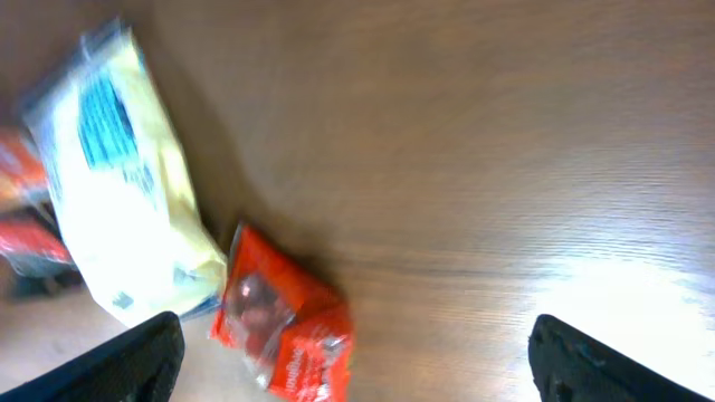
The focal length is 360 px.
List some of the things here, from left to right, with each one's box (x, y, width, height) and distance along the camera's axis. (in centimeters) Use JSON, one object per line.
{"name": "red plastic packet", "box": [0, 218, 72, 46], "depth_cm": 33.7}
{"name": "red and black package", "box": [0, 205, 76, 73], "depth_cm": 34.1}
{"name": "white plastic packet", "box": [21, 20, 205, 306], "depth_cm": 26.9}
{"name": "red plastic packet", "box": [210, 226, 143, 176], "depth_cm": 25.1}

